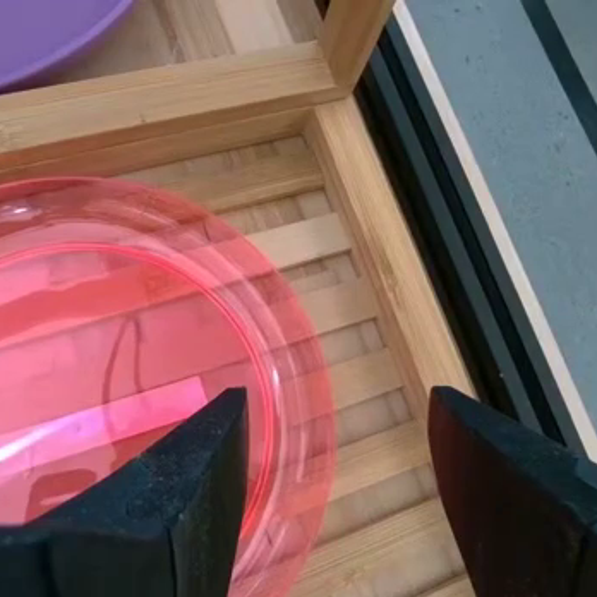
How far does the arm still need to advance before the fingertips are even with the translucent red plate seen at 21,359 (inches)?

Around 2.4in.

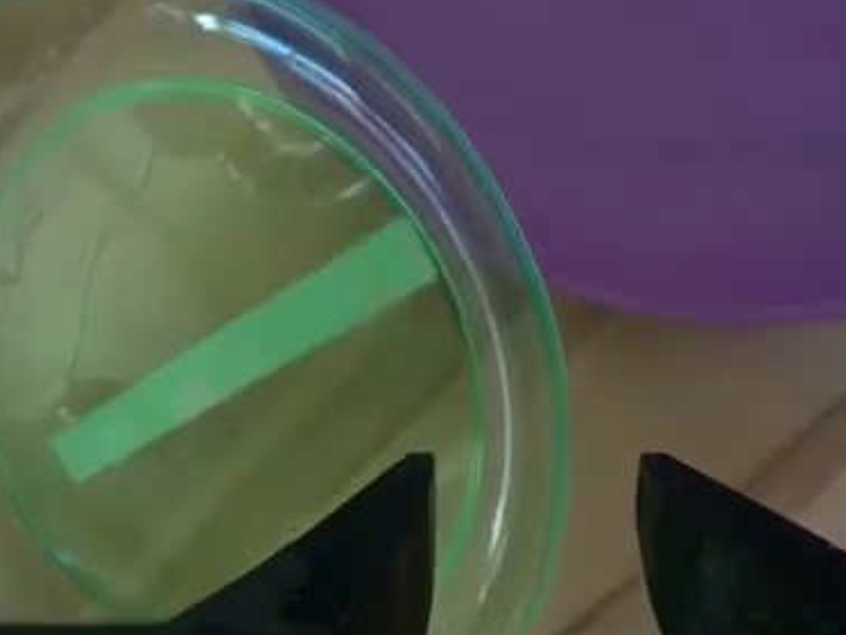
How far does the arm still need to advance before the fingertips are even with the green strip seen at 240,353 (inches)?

Around 2.0in.

